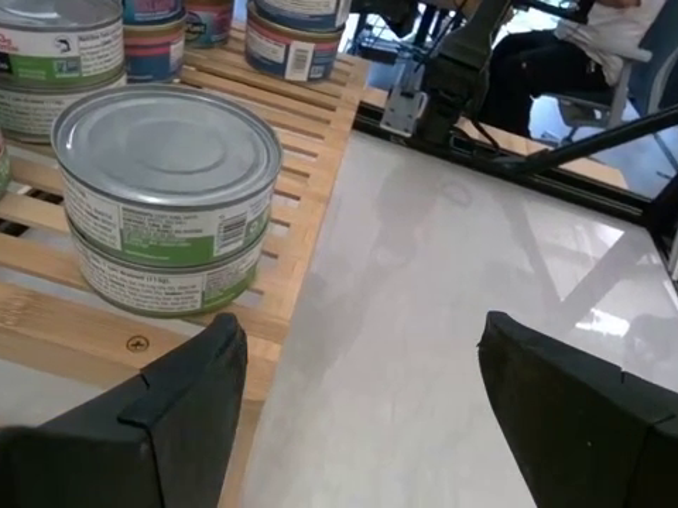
**What is the distance between the camera and pixel column 646, row 278?**
24.5in.

**Compare pixel column 650, row 198 with pixel column 301, row 391: which one is closer to the camera?**
Pixel column 301, row 391.

**What is the depth value of pixel column 664, row 313?**
22.7in.

**Is pixel column 105, row 474 in excess of 3in from the lens? (yes/no)**
No.

**depth from camera for pixel column 134, row 155**
6.7in.

**what is distance of pixel column 213, row 105 to the camera**
8.2in.

